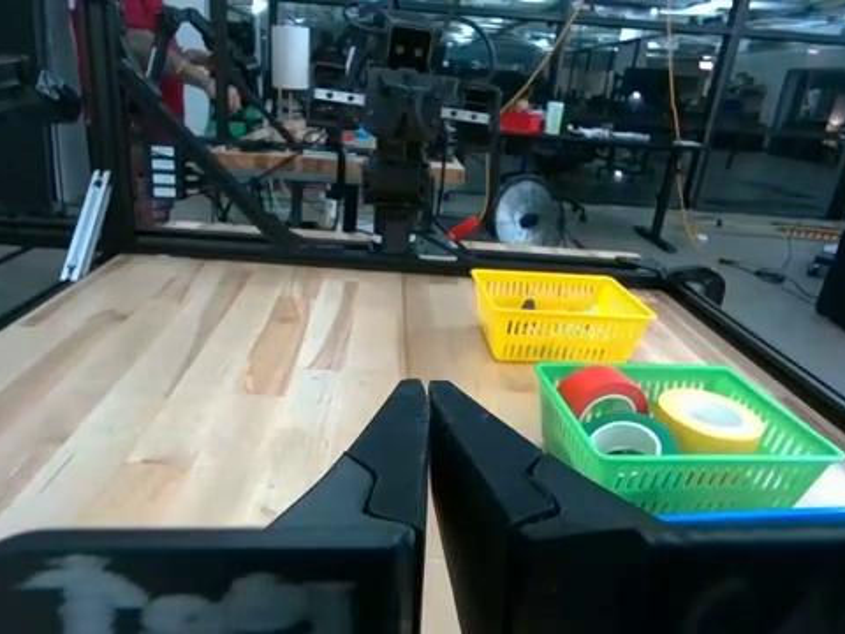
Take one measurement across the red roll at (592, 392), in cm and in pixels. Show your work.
Actual span ≈ 4.9 cm
Endpoints: (563, 397), (638, 386)
Span in the image = √((638 − 563)² + (397 − 386)²) = 76 px
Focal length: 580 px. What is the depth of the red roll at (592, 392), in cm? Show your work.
Distance = focal length × actual span / span in the image = 580 × 4.9 / 76 = 37.4 cm
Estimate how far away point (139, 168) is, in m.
0.752
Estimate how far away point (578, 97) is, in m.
4.217
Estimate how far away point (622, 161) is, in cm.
447.9
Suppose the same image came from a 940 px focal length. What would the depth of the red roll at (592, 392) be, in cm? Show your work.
Distance = focal length × actual span / span in the image = 940 × 4.9 / 76 = 60.6 cm
